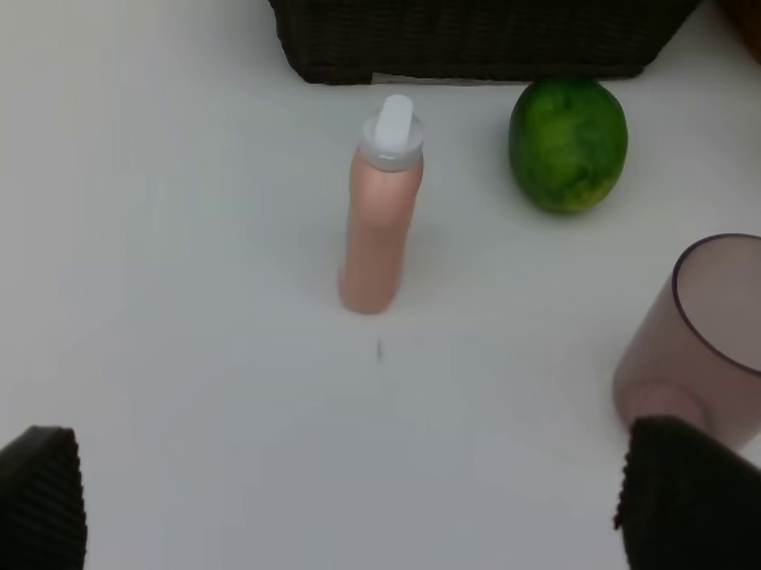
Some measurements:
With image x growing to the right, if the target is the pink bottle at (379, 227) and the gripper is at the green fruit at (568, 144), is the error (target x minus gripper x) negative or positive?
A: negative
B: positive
A
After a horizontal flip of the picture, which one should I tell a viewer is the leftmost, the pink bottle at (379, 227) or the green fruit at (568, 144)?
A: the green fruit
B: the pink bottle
A
